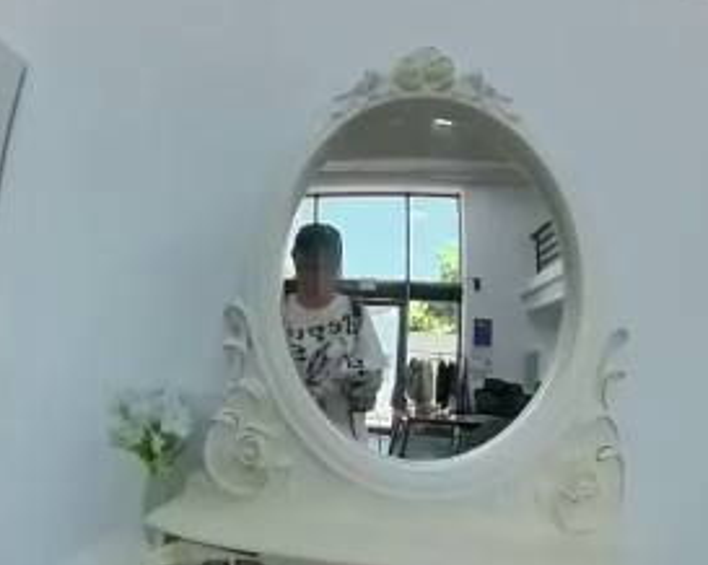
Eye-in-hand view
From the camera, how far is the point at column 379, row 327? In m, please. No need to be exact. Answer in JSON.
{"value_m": 0.64}
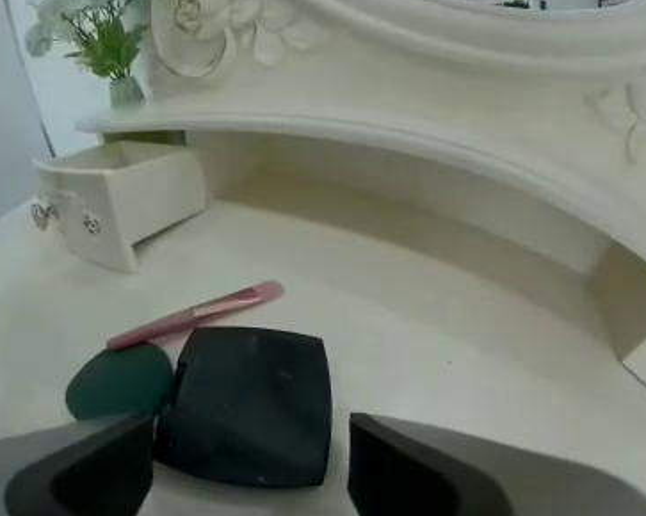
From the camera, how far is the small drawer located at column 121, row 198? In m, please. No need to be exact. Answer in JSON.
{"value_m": 0.14}
